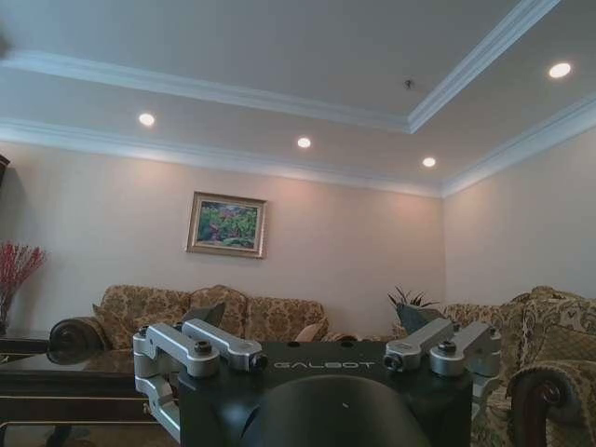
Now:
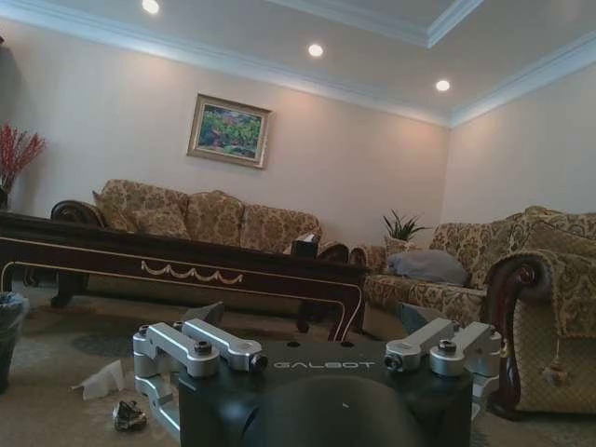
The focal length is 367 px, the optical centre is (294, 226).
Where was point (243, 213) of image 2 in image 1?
[246, 307]
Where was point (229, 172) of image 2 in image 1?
[229, 265]
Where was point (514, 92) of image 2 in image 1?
[498, 164]
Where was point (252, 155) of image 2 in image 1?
[251, 246]
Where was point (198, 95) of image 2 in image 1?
[195, 193]
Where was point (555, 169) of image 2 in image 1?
[553, 239]
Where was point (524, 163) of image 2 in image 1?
[521, 233]
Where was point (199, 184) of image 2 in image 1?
[200, 280]
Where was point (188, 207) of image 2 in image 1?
[190, 307]
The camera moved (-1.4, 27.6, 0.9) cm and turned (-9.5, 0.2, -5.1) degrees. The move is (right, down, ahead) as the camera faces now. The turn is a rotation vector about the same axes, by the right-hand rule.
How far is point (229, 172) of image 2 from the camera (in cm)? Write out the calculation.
Match in image 1: (229, 265)
Lens distortion: small
Corrected for the turn = (229, 265) rotated by (9.5, -0.2, 5.1) degrees = (227, 198)
Disparity in y = 198 - 172 = 26 px
Pixels from centre = 198 - 226 = -28 px
Depth = (focal length * move down - pixels from centre * move ahead) / disparity = (367 * 27.6 - (-28) * 0.9) / 26 = (10129.2 - (-25.2)) / 26 = 10154.4 / 26 = 390.6 cm
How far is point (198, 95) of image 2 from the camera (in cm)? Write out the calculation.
Match in image 1: (195, 193)
Lens distortion: small
Corrected for the turn = (195, 193) rotated by (9.5, -0.2, 5.1) degrees = (197, 121)
Disparity in y = 121 - 95 = 26 px
Pixels from centre = 121 - 226 = -105 px
Depth = (focal length * move down - pixels from centre * move ahead) / disparity = (367 * 27.6 - (-105) * 0.9) / 26 = (10129.2 - (-94.5)) / 26 = 10223.7 / 26 = 393.2 cm
